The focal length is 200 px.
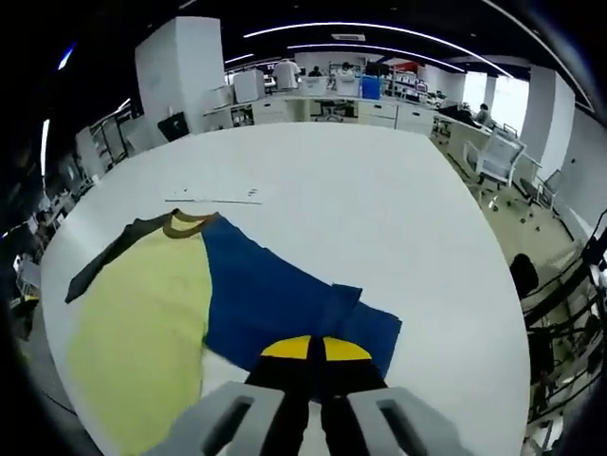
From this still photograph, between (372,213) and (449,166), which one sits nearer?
(372,213)

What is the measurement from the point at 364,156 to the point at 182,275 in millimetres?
486

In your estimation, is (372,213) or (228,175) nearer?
(372,213)

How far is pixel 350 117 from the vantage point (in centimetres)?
366.9

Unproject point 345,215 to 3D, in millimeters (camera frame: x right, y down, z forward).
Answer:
(52, -46, 314)

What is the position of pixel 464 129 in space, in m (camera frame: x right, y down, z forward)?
(1.912, -1.446, 1.668)

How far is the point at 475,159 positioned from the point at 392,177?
68.23 inches

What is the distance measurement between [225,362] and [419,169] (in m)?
0.55

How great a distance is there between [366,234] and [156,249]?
353 mm

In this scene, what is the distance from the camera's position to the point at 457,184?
15.37 inches

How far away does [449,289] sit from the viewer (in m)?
0.21

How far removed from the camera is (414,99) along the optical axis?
12.169 ft

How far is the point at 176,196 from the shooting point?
0.40m

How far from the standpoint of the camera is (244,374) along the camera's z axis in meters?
0.16

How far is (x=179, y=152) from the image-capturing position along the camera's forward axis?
67.6 centimetres

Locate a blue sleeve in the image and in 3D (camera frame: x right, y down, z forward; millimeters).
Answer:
(276, 299), at (-41, 62, 215)

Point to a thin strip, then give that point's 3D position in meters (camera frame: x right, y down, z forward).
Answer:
(232, 202), at (-0.154, -0.079, 0.356)

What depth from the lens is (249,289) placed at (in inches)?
8.83

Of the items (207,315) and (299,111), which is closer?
(207,315)
